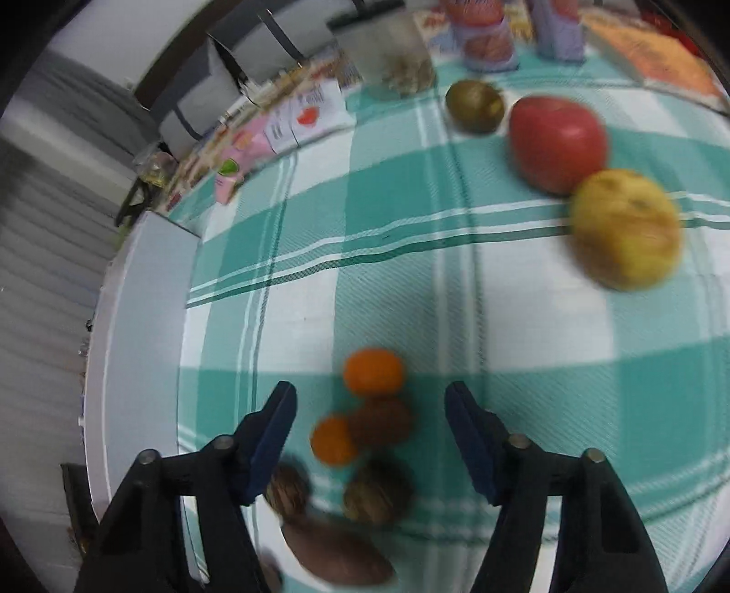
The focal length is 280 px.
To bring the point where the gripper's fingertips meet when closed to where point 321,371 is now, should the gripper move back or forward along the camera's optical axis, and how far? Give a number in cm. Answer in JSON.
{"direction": "forward", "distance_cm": 5.0}

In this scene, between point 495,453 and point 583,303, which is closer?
point 495,453

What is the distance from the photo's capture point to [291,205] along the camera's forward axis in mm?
252

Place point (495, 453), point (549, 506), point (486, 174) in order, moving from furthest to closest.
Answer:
1. point (486, 174)
2. point (549, 506)
3. point (495, 453)

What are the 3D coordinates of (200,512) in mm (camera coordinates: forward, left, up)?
(44, 39, -46)

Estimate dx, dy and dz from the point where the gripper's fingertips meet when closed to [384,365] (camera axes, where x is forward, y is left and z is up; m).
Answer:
(0.009, -0.006, 0.011)

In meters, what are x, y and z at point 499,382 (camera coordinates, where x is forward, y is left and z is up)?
(0.127, -0.065, -0.034)

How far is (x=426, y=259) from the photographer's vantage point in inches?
6.56

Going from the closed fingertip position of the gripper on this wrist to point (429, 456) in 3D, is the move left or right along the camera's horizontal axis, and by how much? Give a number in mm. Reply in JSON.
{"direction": "right", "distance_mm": 31}

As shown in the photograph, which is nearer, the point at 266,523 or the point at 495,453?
the point at 495,453

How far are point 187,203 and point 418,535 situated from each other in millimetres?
620

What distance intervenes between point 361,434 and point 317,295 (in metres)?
0.10

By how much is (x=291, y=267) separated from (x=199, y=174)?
2.721ft

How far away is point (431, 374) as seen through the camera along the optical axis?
0.477ft

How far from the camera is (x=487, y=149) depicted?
0.550 ft

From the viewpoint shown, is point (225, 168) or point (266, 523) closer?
point (266, 523)

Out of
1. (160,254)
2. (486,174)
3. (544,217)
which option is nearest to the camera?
(544,217)

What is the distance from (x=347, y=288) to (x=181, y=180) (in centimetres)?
112.8

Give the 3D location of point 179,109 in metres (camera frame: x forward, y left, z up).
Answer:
(0.799, 0.863, 0.931)

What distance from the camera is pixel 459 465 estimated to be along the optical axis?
0.406 ft

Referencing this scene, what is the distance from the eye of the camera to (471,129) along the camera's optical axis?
167 mm

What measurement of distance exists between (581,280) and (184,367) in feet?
1.23

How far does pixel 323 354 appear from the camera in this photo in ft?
0.60

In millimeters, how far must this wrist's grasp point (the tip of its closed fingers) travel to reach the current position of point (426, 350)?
41

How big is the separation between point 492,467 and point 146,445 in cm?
33.5

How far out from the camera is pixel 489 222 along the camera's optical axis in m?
0.15

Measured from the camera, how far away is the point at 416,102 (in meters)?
0.22
